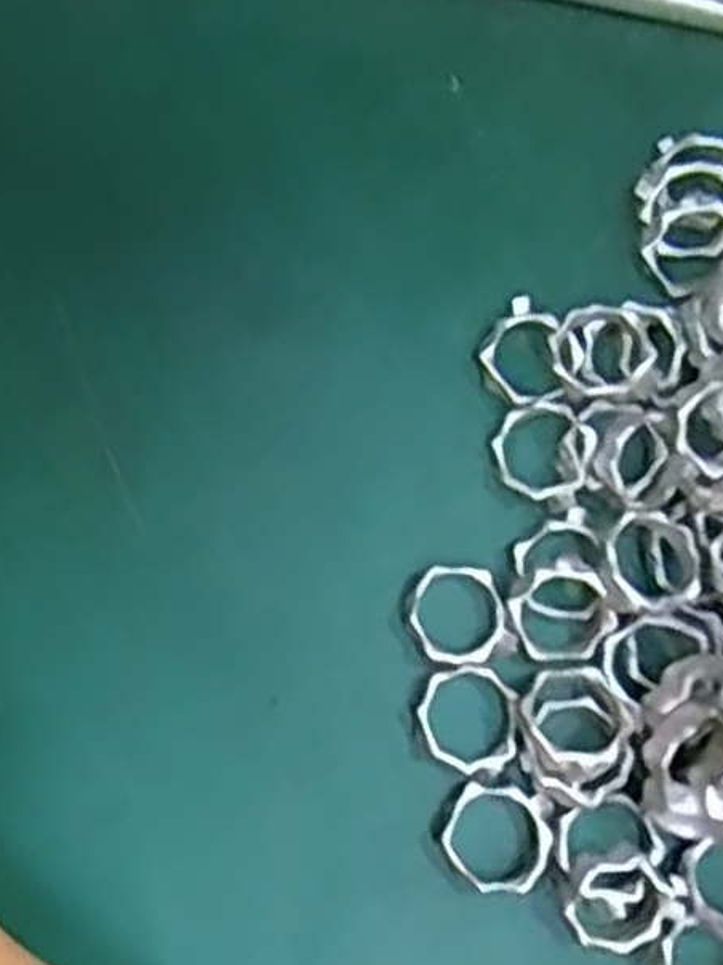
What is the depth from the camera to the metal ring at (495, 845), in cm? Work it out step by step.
Opposite edges: (486, 784), (486, 894)
Real size across the view ≈ 2.2 cm
Size in the image = 894 - 784 = 110 px
Focal length ≈ 1150 px
Depth = focal length * real size / size in the image = 1150 * 2.2 / 110 = 23.0 cm
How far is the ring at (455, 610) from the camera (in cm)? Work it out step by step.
Opposite edges: (406, 616), (505, 616)
Real size across the view ≈ 2.1 cm
Size in the image = 505 - 406 = 99 px
Depth = focal length * real size / size in the image = 1150 * 2.1 / 99 = 24.4 cm
